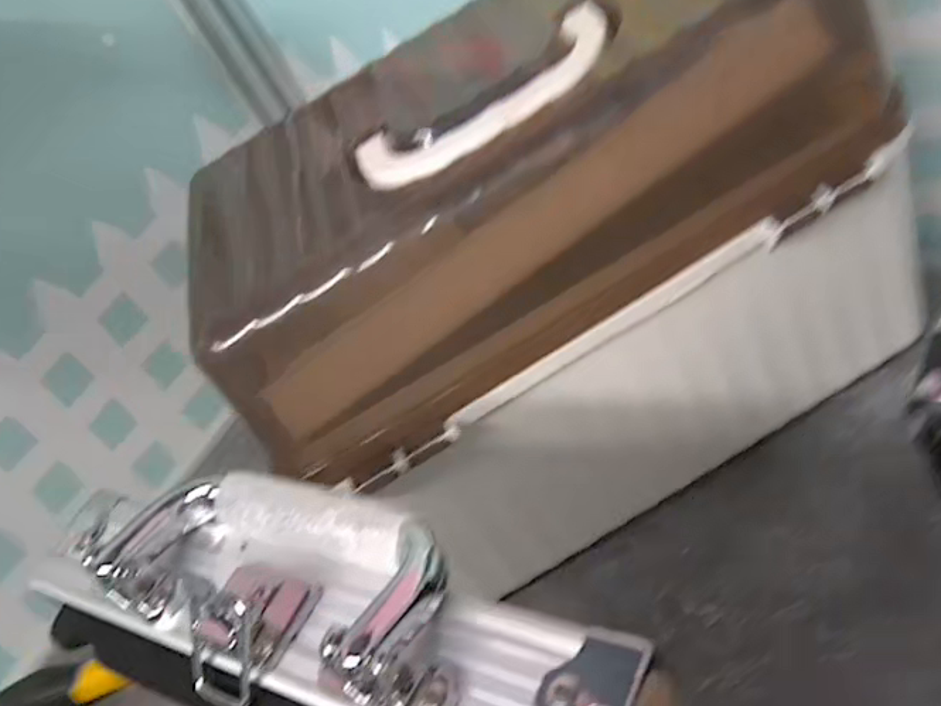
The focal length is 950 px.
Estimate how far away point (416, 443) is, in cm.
42.3
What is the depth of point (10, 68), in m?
0.664
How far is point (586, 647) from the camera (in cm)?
19.2
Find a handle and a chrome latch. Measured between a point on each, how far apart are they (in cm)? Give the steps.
Handle: at (481, 122), depth ≈ 40.5 cm
Chrome latch: at (245, 623), depth ≈ 22.4 cm
Offset across the image ≈ 16.5 cm
Depth offset = 40.5 − 22.4 = 18.1 cm
Total distance = √(offset across the image² + depth offset²) = √(16.5² + 18.1²) = 24.5 cm
